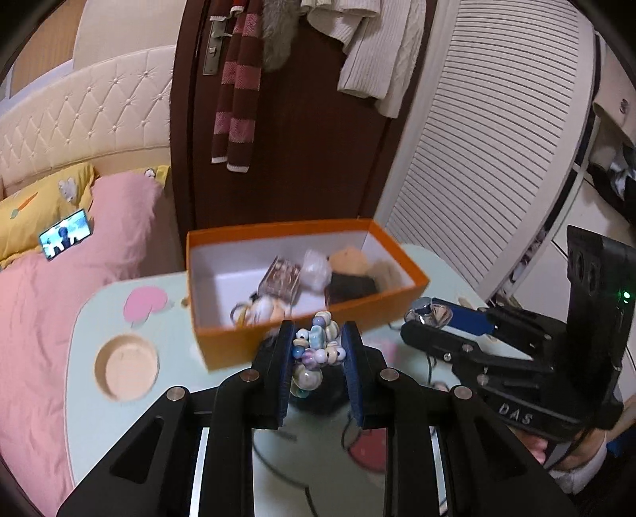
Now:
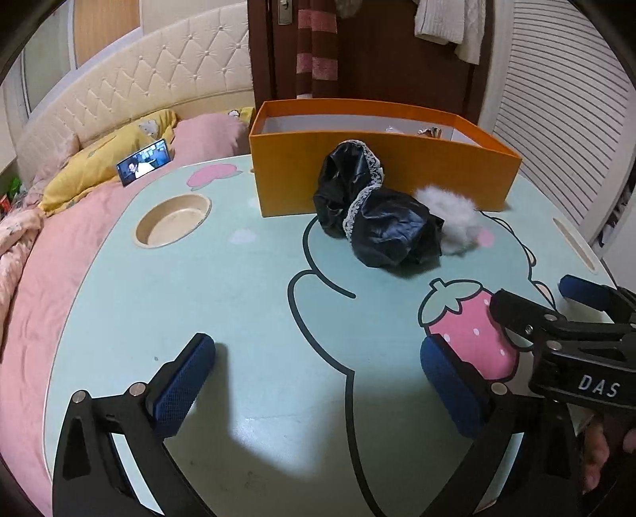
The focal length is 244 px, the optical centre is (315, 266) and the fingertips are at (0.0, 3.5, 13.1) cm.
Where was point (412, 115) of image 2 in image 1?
[329, 229]
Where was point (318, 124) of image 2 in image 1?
[239, 253]
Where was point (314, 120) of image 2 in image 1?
[236, 251]
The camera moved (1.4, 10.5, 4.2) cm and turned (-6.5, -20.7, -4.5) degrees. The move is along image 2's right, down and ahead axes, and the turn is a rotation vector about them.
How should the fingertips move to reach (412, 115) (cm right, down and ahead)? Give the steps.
Match in image 1: (329, 229)
Lens distortion: too large to triangulate
Estimated depth ≈ 23.4 cm
Right of the camera ≈ 11.6 cm
Down from the camera ≈ -18.0 cm
Offset = (right, down, depth) - fingertips = (11.6, -18.0, 23.4) - (0.0, 3.5, 13.1) = (11.6, -21.5, 10.3) cm
Between the fingers? no
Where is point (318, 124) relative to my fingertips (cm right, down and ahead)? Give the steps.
Match in image 1: (239, 253)
Lens distortion: too large to triangulate
Estimated depth ≈ 23.9 cm
Right of the camera ≈ 0.4 cm
Down from the camera ≈ -15.9 cm
Offset = (right, down, depth) - fingertips = (0.4, -15.9, 23.9) - (0.0, 3.5, 13.1) = (0.4, -19.4, 10.8) cm
Between the fingers? no
